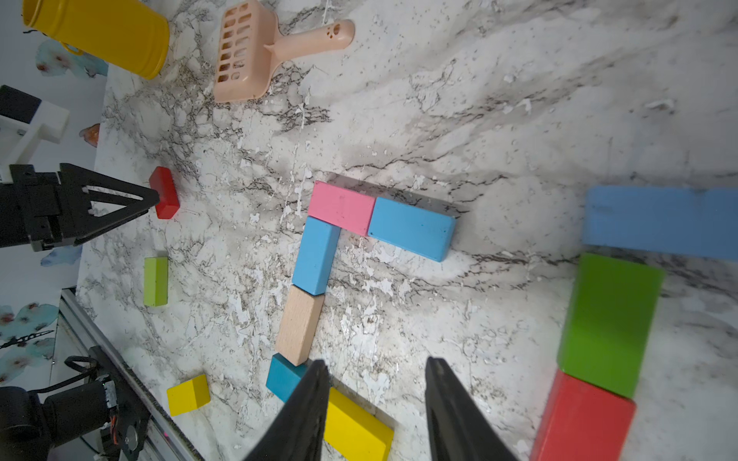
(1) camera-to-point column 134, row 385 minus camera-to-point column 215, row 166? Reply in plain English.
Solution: Point column 134, row 385 sits deeper in the scene than point column 215, row 166, by 6.7 cm.
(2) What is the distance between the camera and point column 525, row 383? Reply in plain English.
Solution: From the viewpoint of this photo, point column 525, row 383 is 15.6 cm away.
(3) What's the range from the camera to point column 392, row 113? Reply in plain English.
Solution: The photo places point column 392, row 113 at a depth of 20.4 cm.
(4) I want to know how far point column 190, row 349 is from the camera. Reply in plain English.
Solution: Measured from the camera, point column 190, row 349 is 32.0 cm away.
